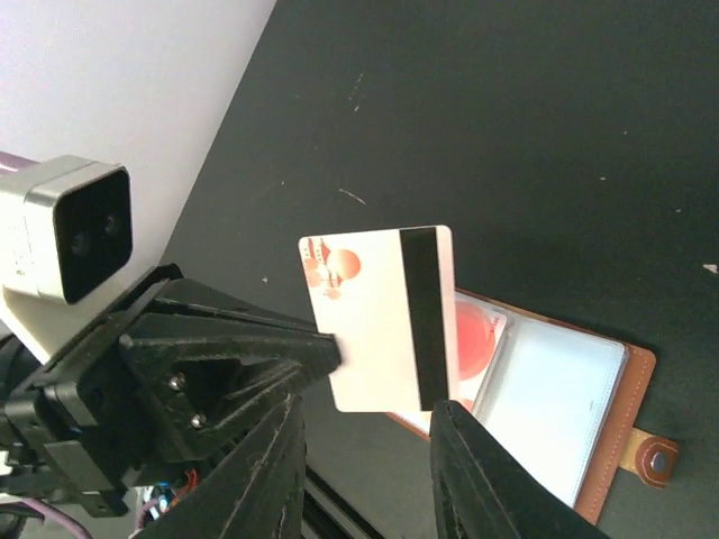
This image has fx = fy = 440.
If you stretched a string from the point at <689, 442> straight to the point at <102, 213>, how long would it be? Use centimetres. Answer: 27.9 centimetres
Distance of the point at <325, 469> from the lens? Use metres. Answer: 0.342 metres
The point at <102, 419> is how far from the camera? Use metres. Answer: 0.151 metres
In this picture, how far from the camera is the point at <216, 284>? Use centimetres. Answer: 51.8 centimetres
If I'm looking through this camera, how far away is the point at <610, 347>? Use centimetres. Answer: 22.8 centimetres
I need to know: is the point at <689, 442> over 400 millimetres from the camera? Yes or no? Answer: No
